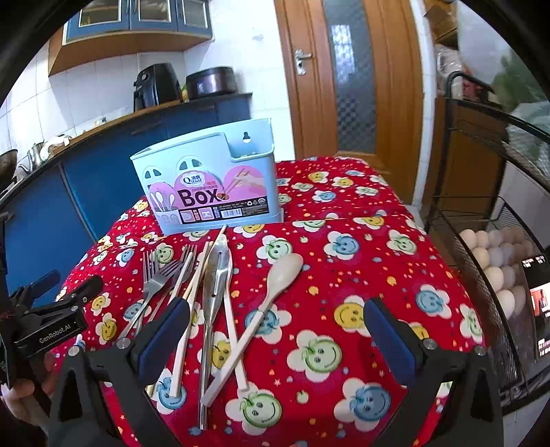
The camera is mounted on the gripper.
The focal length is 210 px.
the spot at pixel (393, 308) depth value ... 150 millimetres
the spot at pixel (105, 293) camera distance ... 211 millimetres
the spot at pixel (163, 285) depth value ... 201 millimetres
the spot at pixel (216, 300) z distance from camera ... 182 millimetres
proximity winner the spot at pixel (259, 285) vs the spot at pixel (189, 67) ... the spot at pixel (259, 285)
the spot at pixel (130, 237) camera range ... 319 millimetres
